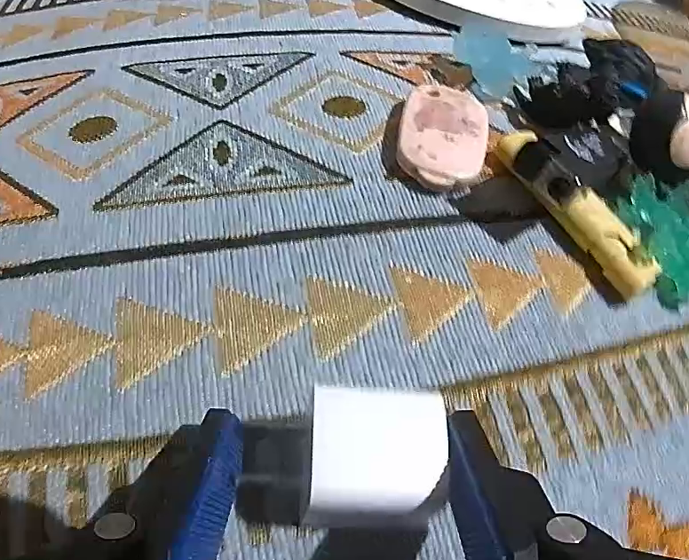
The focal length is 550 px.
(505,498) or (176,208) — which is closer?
(505,498)

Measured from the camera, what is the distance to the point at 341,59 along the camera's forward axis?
235mm

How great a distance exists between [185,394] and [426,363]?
0.213ft

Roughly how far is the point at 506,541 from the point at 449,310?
0.093m

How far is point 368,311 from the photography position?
155 mm

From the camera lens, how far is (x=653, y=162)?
18.9 centimetres

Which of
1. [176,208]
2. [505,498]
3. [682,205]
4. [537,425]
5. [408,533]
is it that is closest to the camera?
[505,498]

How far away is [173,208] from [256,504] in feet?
0.314

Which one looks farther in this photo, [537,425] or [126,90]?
[126,90]

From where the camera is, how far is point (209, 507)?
8.6cm

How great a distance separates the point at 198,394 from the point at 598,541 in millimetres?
98

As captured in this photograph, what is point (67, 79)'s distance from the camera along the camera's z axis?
0.202 meters

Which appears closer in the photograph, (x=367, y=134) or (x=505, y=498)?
(x=505, y=498)

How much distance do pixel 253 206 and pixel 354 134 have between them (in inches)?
2.14

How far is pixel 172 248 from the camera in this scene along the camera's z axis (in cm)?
15.8

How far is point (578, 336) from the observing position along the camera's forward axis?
0.161 meters

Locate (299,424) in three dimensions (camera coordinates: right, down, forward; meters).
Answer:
(-0.011, 0.036, 0.132)

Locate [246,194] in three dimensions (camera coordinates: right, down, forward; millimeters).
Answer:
(-32, -28, 175)

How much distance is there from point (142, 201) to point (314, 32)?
13.5 centimetres

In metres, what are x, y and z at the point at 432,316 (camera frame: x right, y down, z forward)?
(0.026, 0.011, 0.157)

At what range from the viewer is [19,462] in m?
0.112

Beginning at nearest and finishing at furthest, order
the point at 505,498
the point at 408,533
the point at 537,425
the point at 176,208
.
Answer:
the point at 505,498 → the point at 408,533 → the point at 537,425 → the point at 176,208

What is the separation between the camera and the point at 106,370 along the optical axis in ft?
0.430
